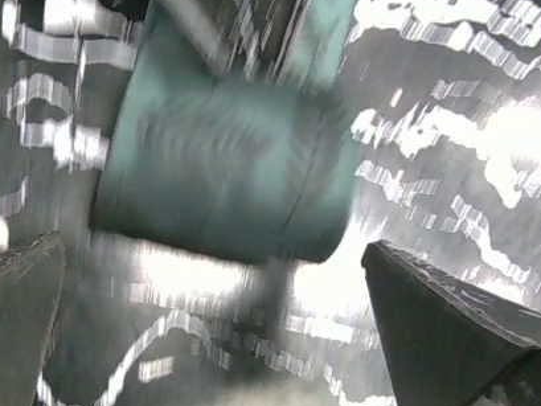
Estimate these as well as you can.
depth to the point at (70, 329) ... 0.157 m.
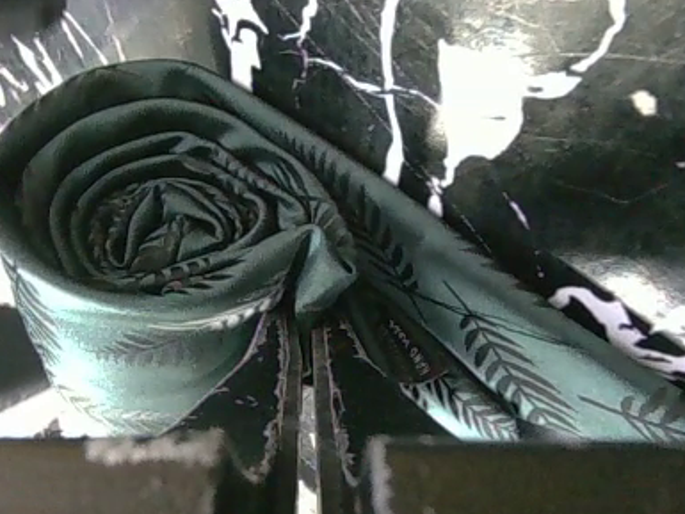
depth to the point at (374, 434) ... 0.080 m.
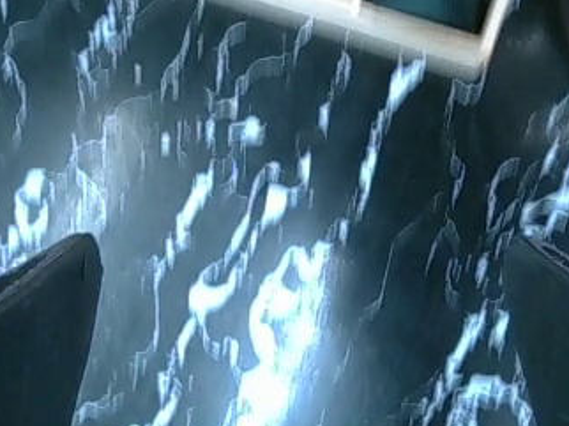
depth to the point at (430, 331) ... 0.431 m.
